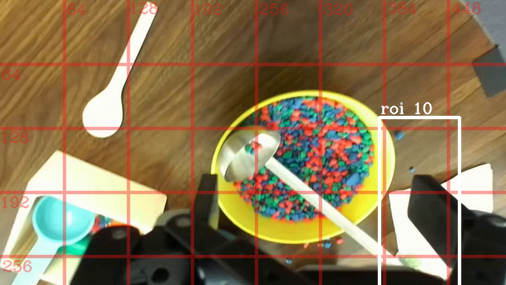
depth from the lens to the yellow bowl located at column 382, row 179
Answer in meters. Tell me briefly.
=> Estimated at 0.363 metres.
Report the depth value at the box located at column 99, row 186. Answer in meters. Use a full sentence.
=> The camera is 0.381 metres from the box located at column 99, row 186.
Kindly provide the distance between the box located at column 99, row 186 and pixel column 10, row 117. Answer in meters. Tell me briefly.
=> I get 0.116 metres.
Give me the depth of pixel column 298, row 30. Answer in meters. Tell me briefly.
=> The depth is 0.342 metres.
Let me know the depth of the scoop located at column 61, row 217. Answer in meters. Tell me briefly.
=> Approximately 0.388 metres.
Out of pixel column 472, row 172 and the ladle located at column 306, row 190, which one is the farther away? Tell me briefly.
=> Pixel column 472, row 172, it's more distant.
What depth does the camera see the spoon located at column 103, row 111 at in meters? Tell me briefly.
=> 0.371 metres, roughly.
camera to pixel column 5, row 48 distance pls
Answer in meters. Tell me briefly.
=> Close to 0.335 metres.
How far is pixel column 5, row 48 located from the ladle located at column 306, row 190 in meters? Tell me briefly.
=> Best guess: 0.322 metres.
